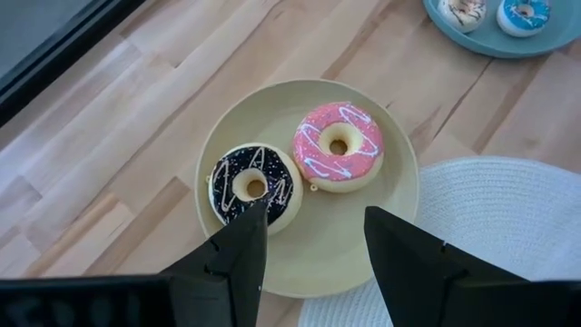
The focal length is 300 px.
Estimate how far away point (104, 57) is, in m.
0.329
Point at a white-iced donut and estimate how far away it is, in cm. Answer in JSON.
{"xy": [463, 13], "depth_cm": 30.4}
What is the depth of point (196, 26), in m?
0.335
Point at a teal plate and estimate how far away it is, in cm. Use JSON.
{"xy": [487, 41], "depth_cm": 30.9}
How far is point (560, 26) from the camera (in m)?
0.312
